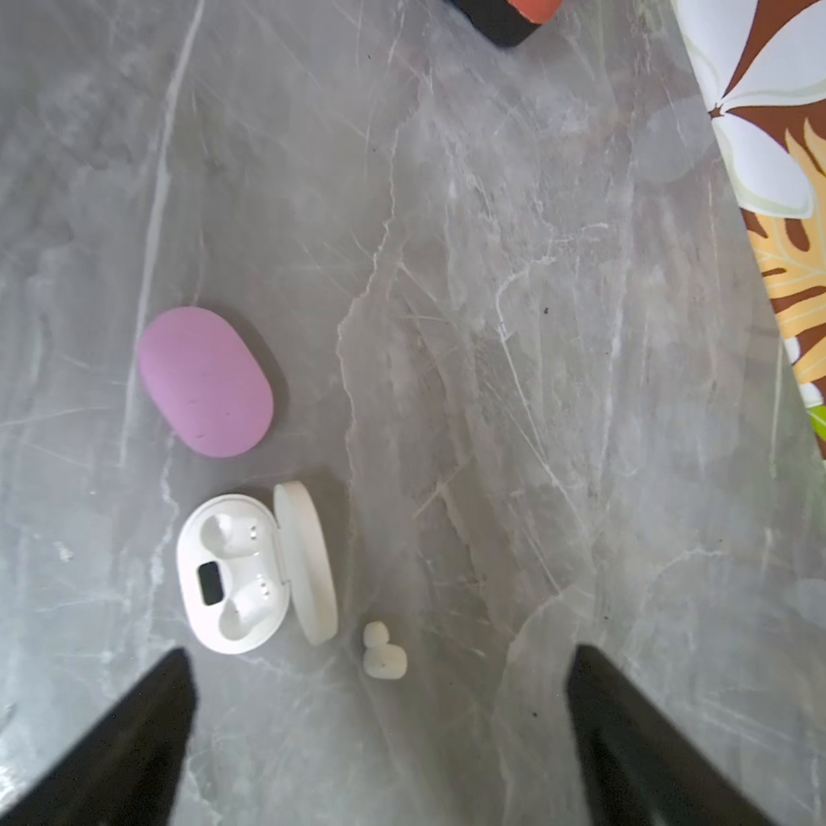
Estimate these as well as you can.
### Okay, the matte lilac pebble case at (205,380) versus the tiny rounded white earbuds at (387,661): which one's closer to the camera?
Going with the matte lilac pebble case.

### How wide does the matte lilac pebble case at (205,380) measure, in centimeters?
4.1 centimeters, roughly.

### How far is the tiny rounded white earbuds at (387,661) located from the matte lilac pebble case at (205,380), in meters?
It's about 0.145 meters.

